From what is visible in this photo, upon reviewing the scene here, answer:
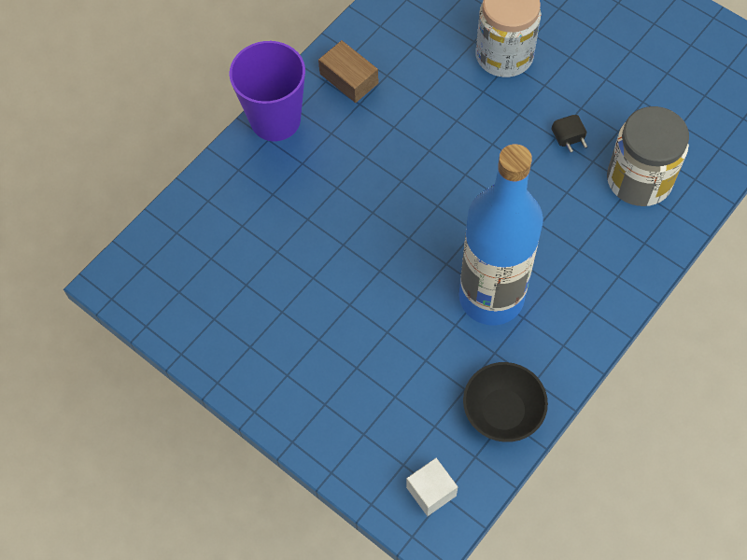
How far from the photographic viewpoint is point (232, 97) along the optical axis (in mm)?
2364

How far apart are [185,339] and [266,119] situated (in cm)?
27.9

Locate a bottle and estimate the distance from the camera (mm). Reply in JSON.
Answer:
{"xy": [500, 243], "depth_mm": 1147}

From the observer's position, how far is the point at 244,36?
242.9 cm

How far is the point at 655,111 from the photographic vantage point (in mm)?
1318

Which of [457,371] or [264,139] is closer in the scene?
[457,371]

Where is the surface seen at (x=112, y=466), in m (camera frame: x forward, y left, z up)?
(2.032, 0.458, -0.327)

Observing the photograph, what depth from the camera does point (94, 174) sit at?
7.517ft

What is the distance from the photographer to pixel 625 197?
137.3 cm

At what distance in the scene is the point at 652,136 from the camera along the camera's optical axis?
51.32 inches

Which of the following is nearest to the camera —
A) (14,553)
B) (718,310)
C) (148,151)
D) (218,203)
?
(218,203)

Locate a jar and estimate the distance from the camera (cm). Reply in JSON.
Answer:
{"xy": [648, 156], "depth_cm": 129.3}

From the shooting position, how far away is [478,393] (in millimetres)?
1275

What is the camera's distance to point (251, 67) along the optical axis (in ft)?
4.583

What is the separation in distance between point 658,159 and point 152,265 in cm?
59.5

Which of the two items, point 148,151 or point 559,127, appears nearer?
point 559,127

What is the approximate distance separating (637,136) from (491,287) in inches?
9.91

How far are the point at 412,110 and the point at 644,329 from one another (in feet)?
2.839

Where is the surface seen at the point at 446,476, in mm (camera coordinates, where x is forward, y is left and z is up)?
(1207, -76, -205)
